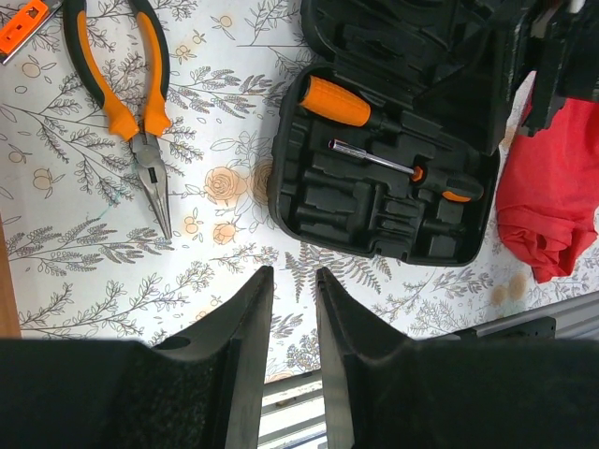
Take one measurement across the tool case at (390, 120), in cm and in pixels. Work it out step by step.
True span ≈ 15.6 cm
Edge pixels: (283, 99), (498, 141)
Apparent span = √((498 − 283)² + (141 − 99)²) = 219 px
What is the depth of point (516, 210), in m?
0.436
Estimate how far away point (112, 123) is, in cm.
23.1
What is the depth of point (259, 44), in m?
0.286
